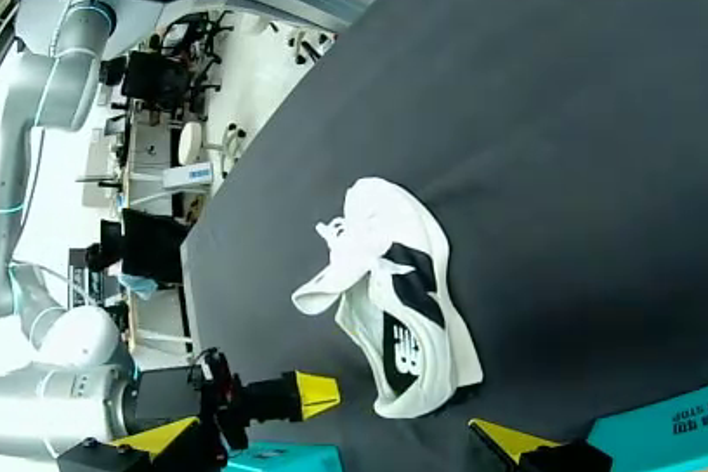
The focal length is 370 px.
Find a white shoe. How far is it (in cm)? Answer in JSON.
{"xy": [393, 297], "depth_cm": 35.6}
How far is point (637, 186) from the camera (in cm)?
23.6
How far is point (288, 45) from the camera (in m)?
2.058
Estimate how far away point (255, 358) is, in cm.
77.7
